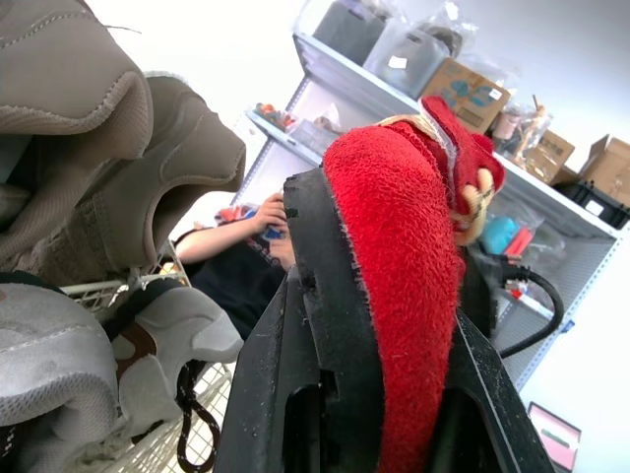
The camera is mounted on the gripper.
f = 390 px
What is the distance between the camera and the red shoe seen at (394, 256) in inches? Return JSON.
Answer: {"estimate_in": 2.4}
What's the difference between how far point (148, 237) is and how far point (366, 168) is from the camera in inches? Return JSON.
Answer: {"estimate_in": 5.2}
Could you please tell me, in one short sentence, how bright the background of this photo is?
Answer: The background is very bright, with the walls looking almost pure white.
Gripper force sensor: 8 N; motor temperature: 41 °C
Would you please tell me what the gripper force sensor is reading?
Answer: It reads 8 N.
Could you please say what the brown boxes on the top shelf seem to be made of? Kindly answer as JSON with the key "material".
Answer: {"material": "cardboard"}
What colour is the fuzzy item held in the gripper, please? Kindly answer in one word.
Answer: Red
